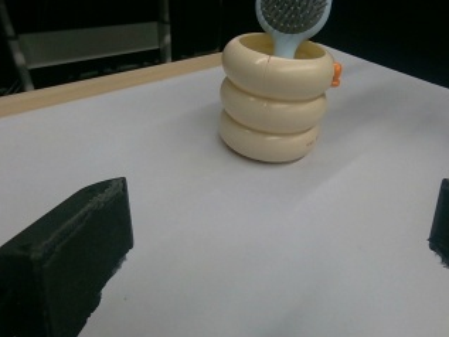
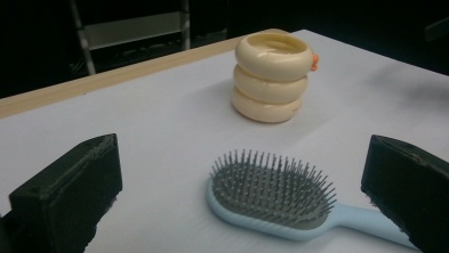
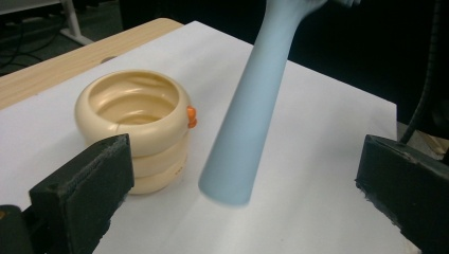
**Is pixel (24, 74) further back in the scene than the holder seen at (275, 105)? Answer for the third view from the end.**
yep

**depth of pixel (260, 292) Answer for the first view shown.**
~19.3 cm

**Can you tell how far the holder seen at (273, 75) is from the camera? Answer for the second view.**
~30.2 cm

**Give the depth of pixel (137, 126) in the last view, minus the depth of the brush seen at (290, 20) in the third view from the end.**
-8.4 cm

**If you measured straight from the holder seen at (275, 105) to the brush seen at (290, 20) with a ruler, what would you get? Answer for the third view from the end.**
~8.1 cm

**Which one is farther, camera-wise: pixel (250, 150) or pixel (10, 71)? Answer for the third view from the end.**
pixel (10, 71)

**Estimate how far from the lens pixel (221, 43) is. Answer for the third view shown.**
~52.1 cm

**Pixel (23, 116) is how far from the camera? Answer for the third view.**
~28.8 cm

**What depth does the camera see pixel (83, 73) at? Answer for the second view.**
~161.7 cm

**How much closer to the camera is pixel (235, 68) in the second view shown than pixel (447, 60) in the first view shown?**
23.9 cm

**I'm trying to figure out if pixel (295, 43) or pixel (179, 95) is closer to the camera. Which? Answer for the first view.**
pixel (295, 43)

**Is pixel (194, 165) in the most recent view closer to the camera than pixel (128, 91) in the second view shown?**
yep

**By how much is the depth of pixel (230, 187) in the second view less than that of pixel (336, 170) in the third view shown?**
9.5 cm

